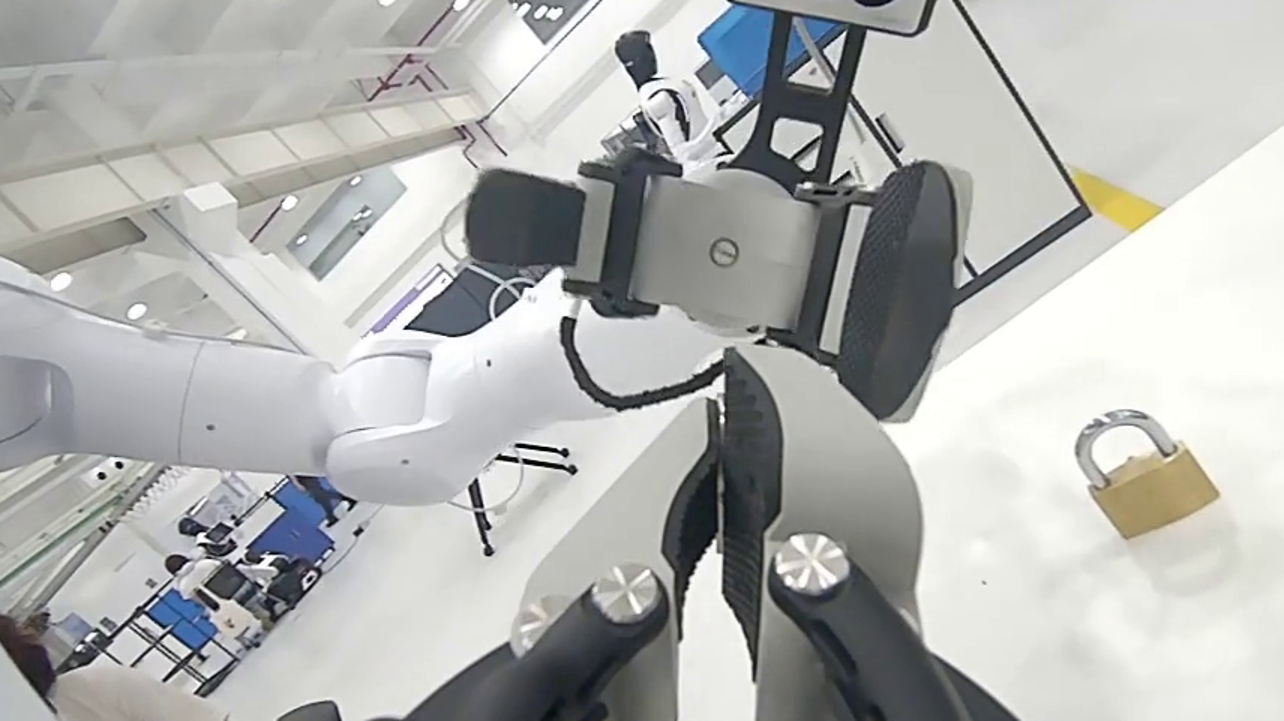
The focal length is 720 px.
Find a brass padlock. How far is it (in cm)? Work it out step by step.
Location: (1158, 489)
Opposite edges: (1093, 500), (1178, 443)
Apparent size = sqrt((1178 - 1093)**2 + (500 - 443)**2) = 102 px
Physical size ~ 4.3 cm
Distance from the camera = focal length * physical size / apparent size = 720 * 4.3 / 102 = 30.4 cm
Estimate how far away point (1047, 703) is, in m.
0.293
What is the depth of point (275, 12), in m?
4.949
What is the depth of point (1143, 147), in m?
2.127
